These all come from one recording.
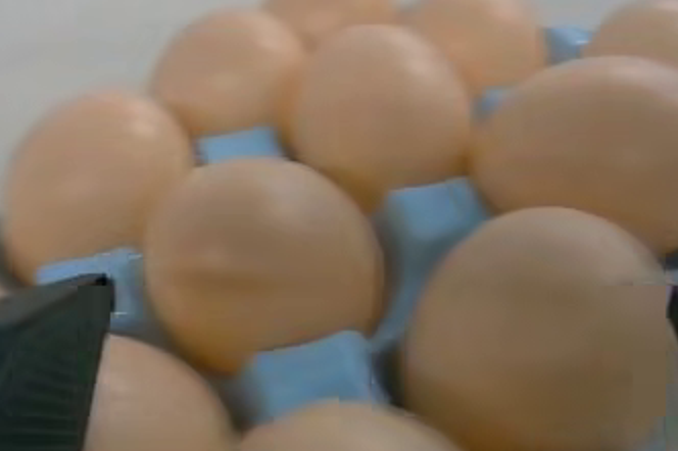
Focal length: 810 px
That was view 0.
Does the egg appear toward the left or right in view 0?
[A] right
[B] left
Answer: B
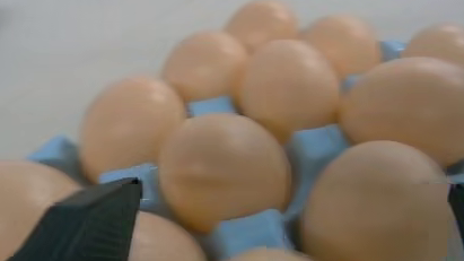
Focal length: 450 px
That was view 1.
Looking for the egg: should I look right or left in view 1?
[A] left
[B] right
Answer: A
